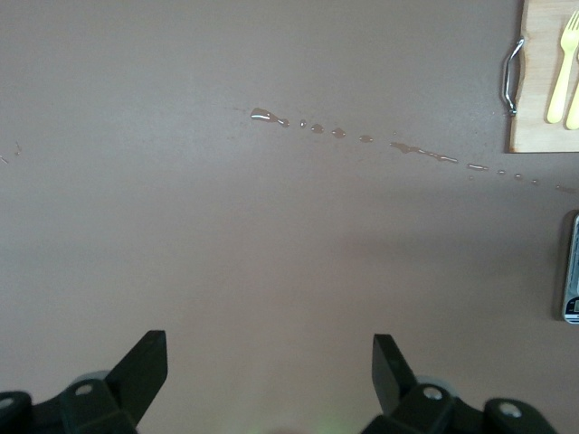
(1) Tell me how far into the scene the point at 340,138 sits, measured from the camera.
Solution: roughly 594 mm
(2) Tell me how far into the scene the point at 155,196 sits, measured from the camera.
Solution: roughly 628 mm
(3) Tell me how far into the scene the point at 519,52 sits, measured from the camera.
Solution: roughly 550 mm
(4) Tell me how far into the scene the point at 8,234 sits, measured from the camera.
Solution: roughly 655 mm
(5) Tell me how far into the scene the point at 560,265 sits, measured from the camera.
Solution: roughly 615 mm
